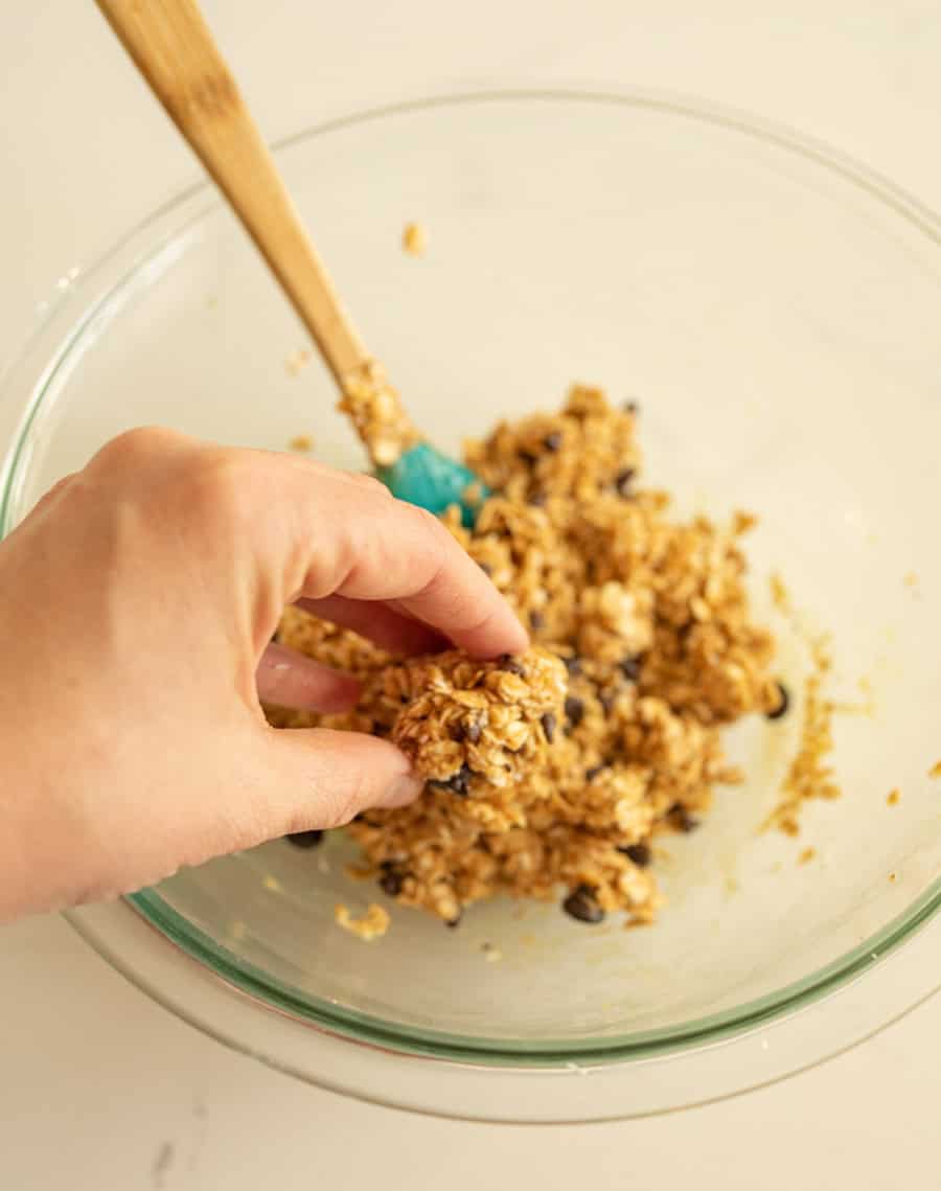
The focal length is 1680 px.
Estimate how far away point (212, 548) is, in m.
0.34
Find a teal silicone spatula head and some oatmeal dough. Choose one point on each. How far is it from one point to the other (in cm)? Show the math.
Teal silicone spatula head: at (434, 482), depth ≈ 48.3 cm
Oatmeal dough: at (571, 696), depth ≈ 46.4 cm
Gap across the image ≈ 7.1 cm
Depth gap = 48.3 - 46.4 = 1.9 cm
Total distance = √(gap across the image² + depth gap²) = √(7.1² + 1.9²) = 7.3 cm
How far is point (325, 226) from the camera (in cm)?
50.4
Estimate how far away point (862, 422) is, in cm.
50.7
